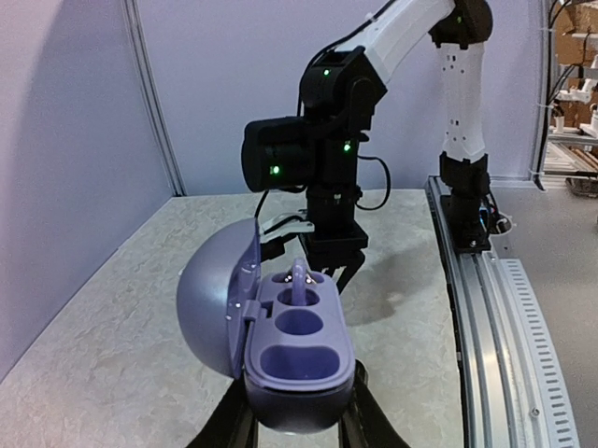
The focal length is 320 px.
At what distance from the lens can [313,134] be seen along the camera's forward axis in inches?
12.10

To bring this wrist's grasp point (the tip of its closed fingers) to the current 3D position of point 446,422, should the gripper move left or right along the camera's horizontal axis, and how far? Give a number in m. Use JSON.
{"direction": "right", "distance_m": 0.160}

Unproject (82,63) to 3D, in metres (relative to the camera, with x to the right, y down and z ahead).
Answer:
(-0.498, -0.363, 0.565)

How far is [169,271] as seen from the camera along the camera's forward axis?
0.584 meters

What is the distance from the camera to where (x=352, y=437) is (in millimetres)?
67

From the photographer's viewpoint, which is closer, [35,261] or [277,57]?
[35,261]

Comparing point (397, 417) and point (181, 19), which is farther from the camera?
point (181, 19)

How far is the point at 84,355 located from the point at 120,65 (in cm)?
69.9

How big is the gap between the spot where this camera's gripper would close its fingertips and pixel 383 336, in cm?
33.1

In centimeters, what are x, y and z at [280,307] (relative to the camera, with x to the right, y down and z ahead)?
(-0.5, 2.5, 8.9)

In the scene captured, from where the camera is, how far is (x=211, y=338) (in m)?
0.062

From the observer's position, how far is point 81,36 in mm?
544

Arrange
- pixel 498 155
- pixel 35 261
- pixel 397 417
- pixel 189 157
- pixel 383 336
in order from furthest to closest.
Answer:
pixel 189 157, pixel 498 155, pixel 35 261, pixel 383 336, pixel 397 417

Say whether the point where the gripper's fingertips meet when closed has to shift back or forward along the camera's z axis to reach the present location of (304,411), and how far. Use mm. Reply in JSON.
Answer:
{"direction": "back", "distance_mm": 31}

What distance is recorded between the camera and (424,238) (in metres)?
0.553

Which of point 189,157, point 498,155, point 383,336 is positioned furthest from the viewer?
point 189,157

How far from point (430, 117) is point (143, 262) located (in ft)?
2.367

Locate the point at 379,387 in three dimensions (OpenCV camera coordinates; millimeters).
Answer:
(96, 194, 323)

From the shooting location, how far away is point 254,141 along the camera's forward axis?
0.955 ft

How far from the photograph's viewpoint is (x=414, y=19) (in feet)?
0.987

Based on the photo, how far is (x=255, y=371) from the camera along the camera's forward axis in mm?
64

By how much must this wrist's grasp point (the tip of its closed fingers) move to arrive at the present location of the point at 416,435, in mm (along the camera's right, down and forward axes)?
(124, 173, 170)

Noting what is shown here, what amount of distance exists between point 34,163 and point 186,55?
47.5 cm

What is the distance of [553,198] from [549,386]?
1.692 feet

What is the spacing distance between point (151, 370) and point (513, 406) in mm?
463

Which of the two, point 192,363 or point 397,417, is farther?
point 192,363

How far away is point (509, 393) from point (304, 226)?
31.5 centimetres
